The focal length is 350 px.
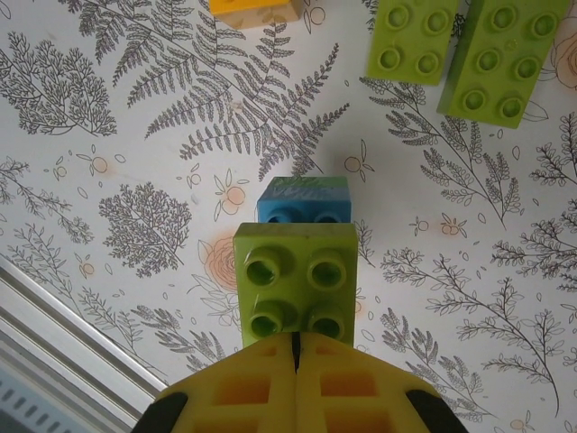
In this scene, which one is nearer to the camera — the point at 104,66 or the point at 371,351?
the point at 104,66

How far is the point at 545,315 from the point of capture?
203mm

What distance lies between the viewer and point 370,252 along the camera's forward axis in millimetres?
202

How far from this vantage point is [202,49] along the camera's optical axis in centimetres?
17.6

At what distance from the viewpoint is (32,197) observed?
215 mm

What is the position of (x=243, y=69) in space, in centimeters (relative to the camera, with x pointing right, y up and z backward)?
(-2.4, 7.4, -17.7)

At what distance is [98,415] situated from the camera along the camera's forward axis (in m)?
0.27

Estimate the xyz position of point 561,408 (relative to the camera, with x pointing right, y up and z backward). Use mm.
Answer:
(173, -123, -224)

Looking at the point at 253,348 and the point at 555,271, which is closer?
the point at 253,348

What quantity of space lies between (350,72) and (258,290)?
123 mm

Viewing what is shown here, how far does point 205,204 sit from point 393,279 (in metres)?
0.12

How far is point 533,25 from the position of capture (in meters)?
0.14

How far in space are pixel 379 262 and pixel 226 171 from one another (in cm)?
10.1

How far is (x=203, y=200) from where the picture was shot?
20.3 centimetres

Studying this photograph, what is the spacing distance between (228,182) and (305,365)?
0.14 metres

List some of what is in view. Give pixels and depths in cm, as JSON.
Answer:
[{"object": "lime-green four-stud brick", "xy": [297, 283], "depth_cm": 9.6}, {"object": "blue brick", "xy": [304, 201], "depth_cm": 11.7}]

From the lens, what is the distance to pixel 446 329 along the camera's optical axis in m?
0.21

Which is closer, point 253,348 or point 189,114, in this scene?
point 253,348
